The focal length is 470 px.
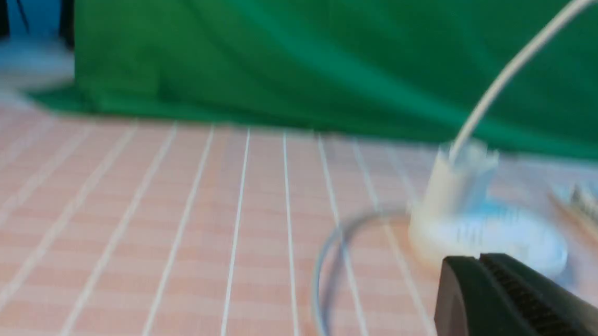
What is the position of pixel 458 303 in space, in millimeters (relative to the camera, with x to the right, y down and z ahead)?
(34, 29, 100)

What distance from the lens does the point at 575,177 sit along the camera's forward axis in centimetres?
64.1

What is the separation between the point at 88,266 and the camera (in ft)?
1.159

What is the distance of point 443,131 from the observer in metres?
0.685

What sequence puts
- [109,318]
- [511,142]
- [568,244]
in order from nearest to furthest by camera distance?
[109,318] < [568,244] < [511,142]

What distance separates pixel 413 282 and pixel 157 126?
1.274 feet

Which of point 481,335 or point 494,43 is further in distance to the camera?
point 494,43

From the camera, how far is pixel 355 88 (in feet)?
2.169

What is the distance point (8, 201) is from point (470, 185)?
409 millimetres

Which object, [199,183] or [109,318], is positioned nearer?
[109,318]

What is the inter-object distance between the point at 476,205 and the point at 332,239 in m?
0.140

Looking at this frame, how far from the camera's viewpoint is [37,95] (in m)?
0.656

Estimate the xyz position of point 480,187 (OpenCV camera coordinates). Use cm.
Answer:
(16.4, 1.8, 42.9)

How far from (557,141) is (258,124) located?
1.452ft

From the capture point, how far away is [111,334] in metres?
0.297

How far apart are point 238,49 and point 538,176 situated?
0.435 m

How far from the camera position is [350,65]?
659 millimetres

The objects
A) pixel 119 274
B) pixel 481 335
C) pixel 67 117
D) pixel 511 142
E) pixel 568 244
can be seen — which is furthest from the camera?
pixel 511 142

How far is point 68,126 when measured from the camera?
57.9cm

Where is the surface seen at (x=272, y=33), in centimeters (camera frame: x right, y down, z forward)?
(-3.5, -18.1, 63.7)

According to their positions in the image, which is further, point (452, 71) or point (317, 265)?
point (452, 71)

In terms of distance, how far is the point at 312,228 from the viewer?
1.448ft

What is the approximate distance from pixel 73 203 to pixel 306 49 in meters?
0.364
